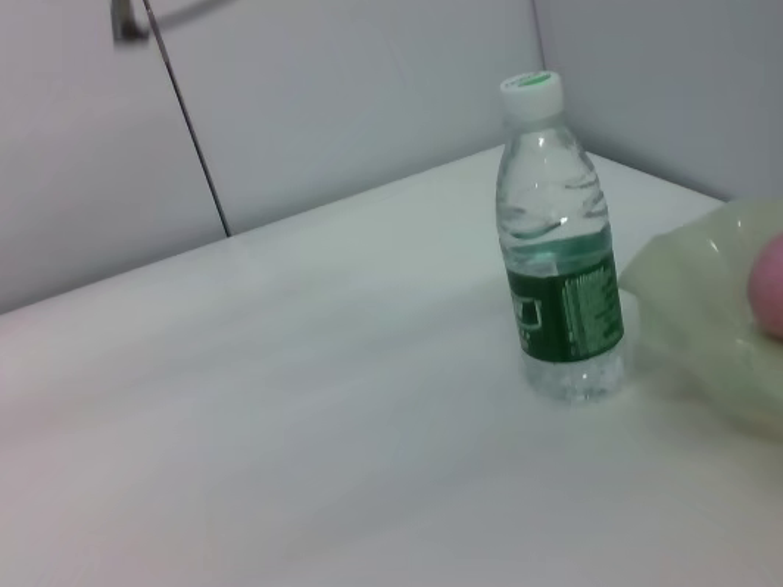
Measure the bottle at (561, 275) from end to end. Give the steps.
Physical span ≈ 18.5 cm
Endpoints: (531, 73), (580, 401)
Apparent span = √((580 − 531)² + (401 − 73)²) = 332 px
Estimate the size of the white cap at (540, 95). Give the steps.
Physical span ≈ 2.8 cm
Endpoints: (506, 102), (562, 92)
Apparent span = √((562 − 506)² + (102 − 92)²) = 57 px
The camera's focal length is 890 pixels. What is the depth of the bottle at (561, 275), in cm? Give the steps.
Distance = focal length × physical span / apparent span = 890 × 18.5 / 332 = 49.6 cm
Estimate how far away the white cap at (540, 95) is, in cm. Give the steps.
Distance = focal length × physical span / apparent span = 890 × 2.8 / 57 = 43.7 cm
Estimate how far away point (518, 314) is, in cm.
49.2
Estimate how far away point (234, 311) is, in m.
0.702
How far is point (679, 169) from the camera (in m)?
0.758
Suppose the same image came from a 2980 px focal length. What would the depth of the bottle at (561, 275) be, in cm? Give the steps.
Distance = focal length × physical span / apparent span = 2980 × 18.5 / 332 = 166.1 cm
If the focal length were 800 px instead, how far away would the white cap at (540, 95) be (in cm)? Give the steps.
Distance = focal length × physical span / apparent span = 800 × 2.8 / 57 = 39.3 cm
